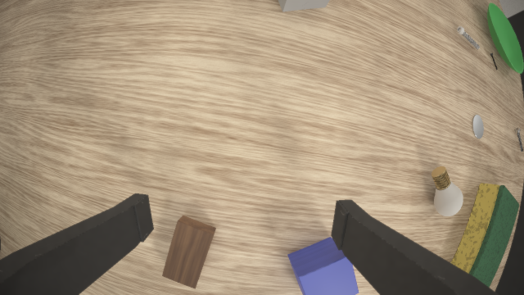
1. how much sideways and how much vertical for the gripper to target the cube near column 323, row 270
right by 4.6 cm, down by 3.0 cm
2. Determine the left-right offset of the bolt near column 467, row 37 from the fingertips.
right by 24.5 cm
3. Which way is the bowl near column 496, row 42 from the gripper, left or right?
right
4. To point the jaws dead-on at the block near column 188, row 251, how much should they move horizontally and vertically in the end effector's frame?
left by 3.2 cm, down by 2.6 cm
5. Horizontally speaking, is the bulb near column 446, row 193 right of the tool tip?
yep
6. the move, not forward, that aims the claw at the coin near column 477, row 126?
right by 23.7 cm, up by 4.9 cm
7. Relative distance to fingertips: is the sponge near column 487, row 232 or the spot at pixel column 118, row 142 closer?
the spot at pixel column 118, row 142
